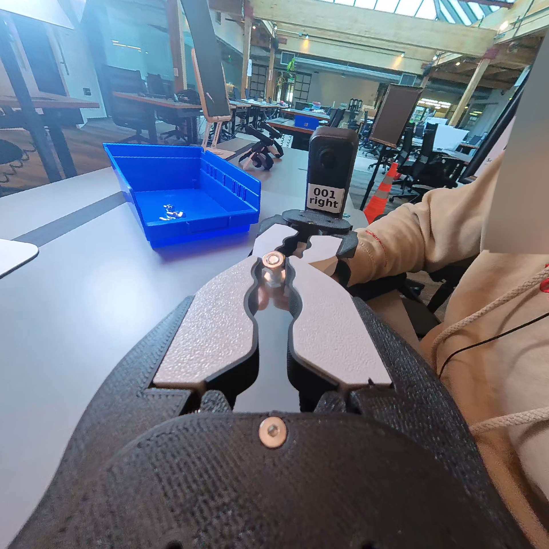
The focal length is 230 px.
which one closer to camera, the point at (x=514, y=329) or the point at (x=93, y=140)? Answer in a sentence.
The closer one is the point at (x=514, y=329).
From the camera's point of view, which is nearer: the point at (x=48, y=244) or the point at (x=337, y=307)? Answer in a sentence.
I'd say the point at (x=337, y=307).
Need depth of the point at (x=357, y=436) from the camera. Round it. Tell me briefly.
Looks like 5 cm.
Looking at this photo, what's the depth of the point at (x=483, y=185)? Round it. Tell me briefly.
Somewhere near 31 cm.
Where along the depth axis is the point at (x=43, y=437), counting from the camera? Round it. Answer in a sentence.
I'd estimate 17 cm.
